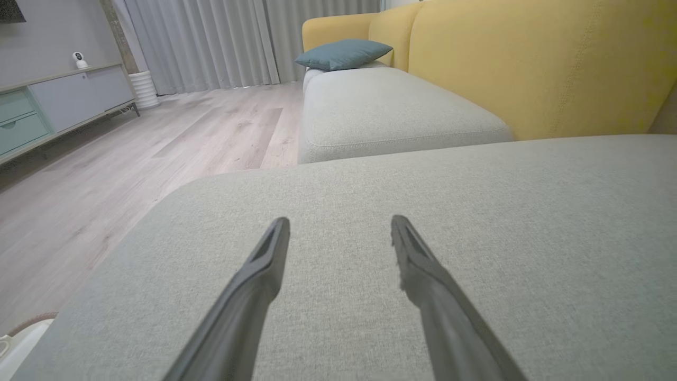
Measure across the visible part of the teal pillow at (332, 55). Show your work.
True size ≈ 63.8 cm
Endpoints: (296, 59), (391, 49)
Size in the image = √((391 − 296)² + (59 − 49)²) = 96 px
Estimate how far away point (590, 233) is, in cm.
25.0
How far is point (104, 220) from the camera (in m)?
1.026
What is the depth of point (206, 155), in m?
1.512
